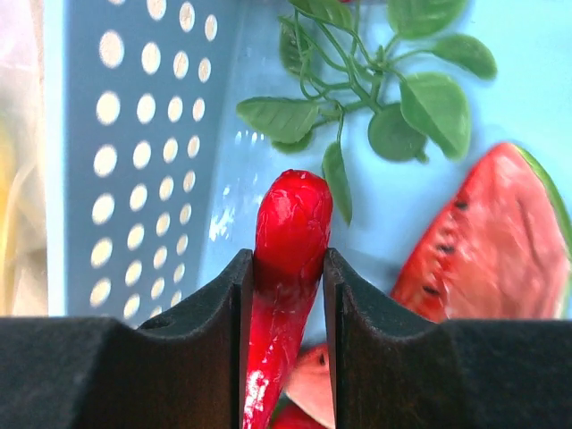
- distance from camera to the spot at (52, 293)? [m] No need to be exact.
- 0.10 m.
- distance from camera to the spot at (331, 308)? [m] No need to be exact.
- 0.11 m.
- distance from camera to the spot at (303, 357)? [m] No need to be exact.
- 0.17 m.
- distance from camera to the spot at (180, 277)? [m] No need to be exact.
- 0.17 m.
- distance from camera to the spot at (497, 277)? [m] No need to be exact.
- 0.12 m.
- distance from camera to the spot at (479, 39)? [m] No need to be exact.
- 0.13 m.
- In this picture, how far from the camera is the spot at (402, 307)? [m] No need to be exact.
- 0.09 m.
